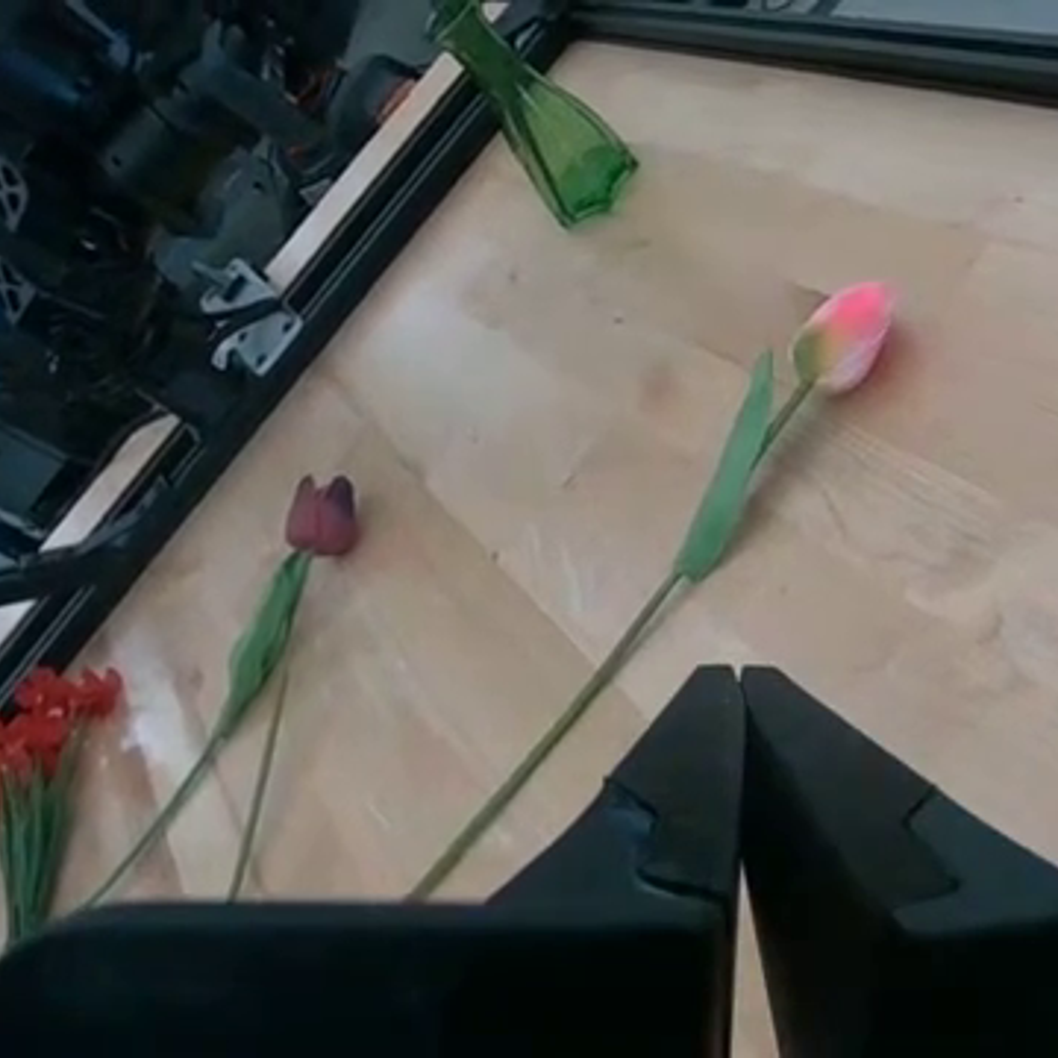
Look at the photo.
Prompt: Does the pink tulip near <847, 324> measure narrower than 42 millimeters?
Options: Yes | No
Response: Yes

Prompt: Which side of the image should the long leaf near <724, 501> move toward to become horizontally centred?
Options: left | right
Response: left

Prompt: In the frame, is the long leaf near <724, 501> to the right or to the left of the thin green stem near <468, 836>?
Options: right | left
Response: right

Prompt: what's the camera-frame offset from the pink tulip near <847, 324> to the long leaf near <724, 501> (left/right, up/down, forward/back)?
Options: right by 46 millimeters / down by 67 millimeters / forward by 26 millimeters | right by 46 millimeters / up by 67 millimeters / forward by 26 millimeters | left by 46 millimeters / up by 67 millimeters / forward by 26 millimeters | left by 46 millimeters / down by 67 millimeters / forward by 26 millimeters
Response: left by 46 millimeters / down by 67 millimeters / forward by 26 millimeters

